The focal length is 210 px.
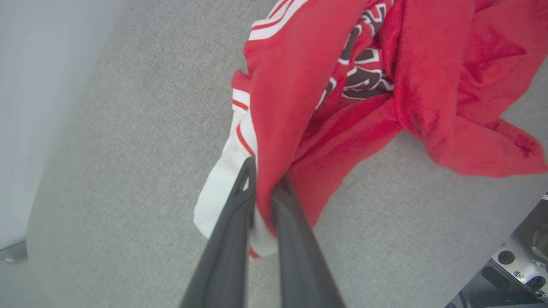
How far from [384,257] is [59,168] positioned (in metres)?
0.437

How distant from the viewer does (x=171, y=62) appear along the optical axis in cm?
23.4

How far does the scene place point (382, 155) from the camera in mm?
188

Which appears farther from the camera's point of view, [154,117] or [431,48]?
[154,117]

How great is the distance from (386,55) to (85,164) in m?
0.366

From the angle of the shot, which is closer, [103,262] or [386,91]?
[386,91]

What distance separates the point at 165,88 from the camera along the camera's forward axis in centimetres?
23.5

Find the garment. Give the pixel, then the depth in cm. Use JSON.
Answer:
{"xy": [385, 85], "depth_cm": 15.3}

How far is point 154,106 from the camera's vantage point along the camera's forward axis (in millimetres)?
238

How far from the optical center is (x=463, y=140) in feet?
0.497

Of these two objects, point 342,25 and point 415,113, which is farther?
point 415,113

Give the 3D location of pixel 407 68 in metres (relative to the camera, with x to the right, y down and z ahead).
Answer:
(0.088, -0.052, 0.136)

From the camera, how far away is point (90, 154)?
26.9 cm

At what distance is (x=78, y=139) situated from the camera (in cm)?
27.9

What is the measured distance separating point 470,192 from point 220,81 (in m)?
0.259

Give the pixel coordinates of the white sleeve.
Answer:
(218, 193)

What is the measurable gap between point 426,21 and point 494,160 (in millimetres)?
117

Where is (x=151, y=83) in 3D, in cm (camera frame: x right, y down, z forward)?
(-14.3, -7.4, 24.1)

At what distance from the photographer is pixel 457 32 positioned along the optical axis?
0.125 metres
